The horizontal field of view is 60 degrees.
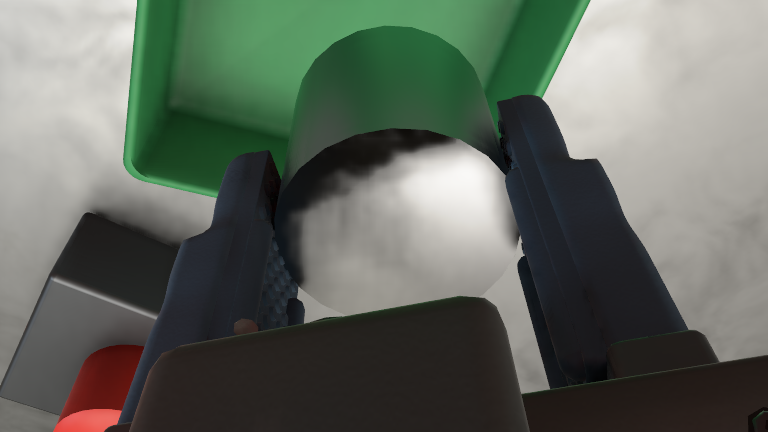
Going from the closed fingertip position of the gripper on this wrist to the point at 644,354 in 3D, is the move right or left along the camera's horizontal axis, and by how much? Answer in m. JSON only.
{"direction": "right", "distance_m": 0.030}

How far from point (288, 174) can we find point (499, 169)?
0.043m

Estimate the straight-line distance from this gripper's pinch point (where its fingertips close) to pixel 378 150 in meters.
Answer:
0.030

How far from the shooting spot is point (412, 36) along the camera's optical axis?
0.162 metres

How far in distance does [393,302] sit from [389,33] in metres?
0.065

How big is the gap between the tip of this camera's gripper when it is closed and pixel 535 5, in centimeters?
18.7

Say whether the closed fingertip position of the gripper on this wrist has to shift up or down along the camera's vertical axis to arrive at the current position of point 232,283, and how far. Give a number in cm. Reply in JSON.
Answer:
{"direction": "down", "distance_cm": 2.1}

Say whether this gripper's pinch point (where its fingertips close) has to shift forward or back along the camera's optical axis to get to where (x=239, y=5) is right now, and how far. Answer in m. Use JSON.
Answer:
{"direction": "forward", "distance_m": 0.167}

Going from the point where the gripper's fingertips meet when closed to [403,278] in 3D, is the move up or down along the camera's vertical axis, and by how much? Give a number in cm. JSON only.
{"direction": "down", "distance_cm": 2.4}

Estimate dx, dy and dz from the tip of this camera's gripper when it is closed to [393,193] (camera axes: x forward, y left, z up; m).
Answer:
(-0.024, 0.000, -0.005)

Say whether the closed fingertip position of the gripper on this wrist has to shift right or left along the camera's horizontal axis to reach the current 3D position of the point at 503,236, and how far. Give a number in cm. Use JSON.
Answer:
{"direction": "right", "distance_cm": 2.3}

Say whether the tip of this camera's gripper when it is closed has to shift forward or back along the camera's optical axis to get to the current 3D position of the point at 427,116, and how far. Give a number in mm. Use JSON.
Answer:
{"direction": "back", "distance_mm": 28}

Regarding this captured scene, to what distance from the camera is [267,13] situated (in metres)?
0.328

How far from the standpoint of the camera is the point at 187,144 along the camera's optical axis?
1.097ft

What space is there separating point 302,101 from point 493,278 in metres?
0.061

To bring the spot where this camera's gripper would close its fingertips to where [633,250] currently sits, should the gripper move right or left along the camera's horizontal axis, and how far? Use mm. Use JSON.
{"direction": "right", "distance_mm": 35}

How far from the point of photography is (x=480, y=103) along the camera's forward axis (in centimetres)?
15.4

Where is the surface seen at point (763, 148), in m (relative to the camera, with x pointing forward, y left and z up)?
(0.387, -0.220, 0.039)

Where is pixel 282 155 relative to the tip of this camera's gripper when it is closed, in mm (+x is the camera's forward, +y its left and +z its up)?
(194, 56, 22)

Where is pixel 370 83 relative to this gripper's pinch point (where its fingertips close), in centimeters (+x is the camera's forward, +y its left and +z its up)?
(-1.6, 0.5, 1.8)
